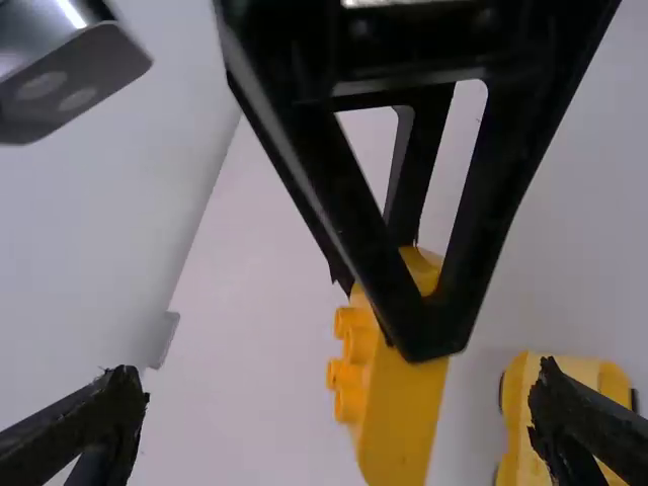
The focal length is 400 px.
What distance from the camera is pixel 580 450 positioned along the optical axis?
82mm

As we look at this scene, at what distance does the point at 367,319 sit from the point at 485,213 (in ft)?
0.133

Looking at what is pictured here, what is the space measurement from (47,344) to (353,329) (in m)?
0.424

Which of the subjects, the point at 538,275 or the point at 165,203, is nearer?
the point at 538,275

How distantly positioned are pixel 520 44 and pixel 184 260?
0.517m

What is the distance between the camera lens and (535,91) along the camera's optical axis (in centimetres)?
6.7

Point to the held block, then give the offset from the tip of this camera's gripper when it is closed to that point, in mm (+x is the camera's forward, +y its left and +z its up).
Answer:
(405, 415), offset (2, -17, -7)

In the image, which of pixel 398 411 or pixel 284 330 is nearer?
pixel 398 411

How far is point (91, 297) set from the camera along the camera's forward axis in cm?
43.3

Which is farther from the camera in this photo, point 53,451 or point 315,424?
point 315,424

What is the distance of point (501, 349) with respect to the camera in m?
0.246

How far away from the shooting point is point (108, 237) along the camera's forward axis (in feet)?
1.472

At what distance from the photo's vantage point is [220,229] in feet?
1.578

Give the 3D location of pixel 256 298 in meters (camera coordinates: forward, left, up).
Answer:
(0.394, 0.076, -0.051)

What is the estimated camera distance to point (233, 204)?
1.598ft

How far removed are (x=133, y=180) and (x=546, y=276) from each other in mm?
448

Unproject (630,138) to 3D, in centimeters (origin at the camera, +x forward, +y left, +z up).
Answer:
(25.5, -19.4, 7.1)

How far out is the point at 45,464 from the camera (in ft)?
0.211
